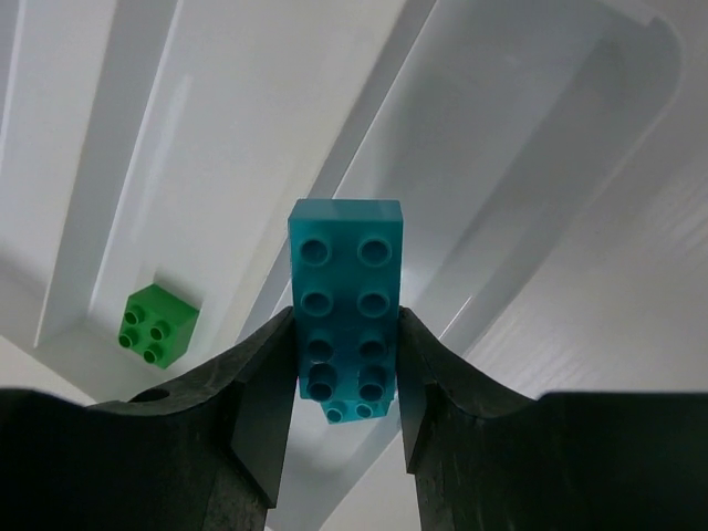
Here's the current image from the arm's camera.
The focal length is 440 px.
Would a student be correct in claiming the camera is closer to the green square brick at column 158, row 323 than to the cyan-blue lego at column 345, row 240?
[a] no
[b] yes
[a] no
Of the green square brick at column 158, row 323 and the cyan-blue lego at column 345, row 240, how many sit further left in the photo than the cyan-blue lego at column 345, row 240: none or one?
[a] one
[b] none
[a] one
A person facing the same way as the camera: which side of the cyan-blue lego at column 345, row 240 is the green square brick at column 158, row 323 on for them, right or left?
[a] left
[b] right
[a] left
